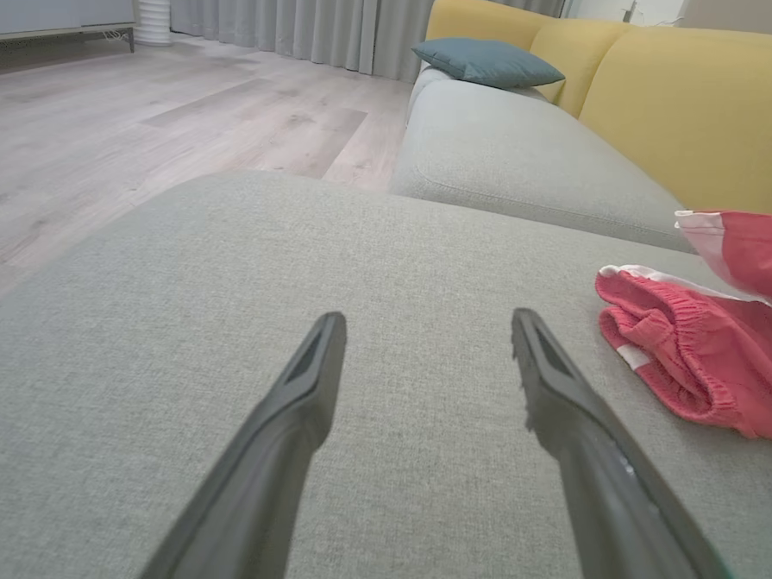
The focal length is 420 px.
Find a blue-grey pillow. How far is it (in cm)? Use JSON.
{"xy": [489, 62], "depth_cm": 161.0}
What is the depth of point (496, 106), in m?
1.149
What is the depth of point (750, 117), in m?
0.744
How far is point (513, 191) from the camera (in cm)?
67.7
